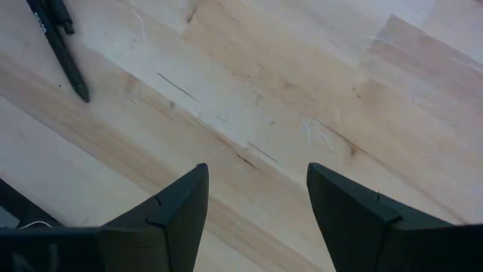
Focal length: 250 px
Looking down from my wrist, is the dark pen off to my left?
yep

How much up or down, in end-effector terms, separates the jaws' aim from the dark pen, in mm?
79 up

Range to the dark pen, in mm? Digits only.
197

